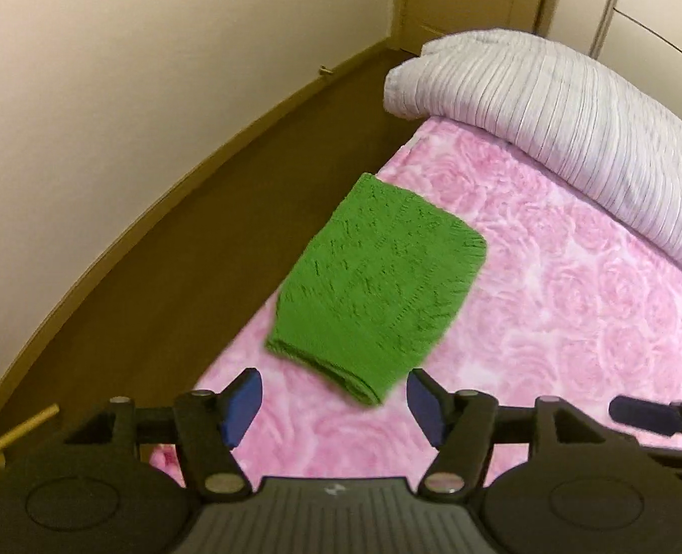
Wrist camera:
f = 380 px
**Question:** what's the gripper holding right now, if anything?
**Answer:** it isn't holding anything.

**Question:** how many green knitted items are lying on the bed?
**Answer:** just one

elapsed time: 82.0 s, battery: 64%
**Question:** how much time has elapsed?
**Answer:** 82.0 seconds have elapsed.

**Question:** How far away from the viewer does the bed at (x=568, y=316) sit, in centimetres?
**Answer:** 49.5 centimeters

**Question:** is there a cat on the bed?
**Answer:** no, there's no cat on the bed.

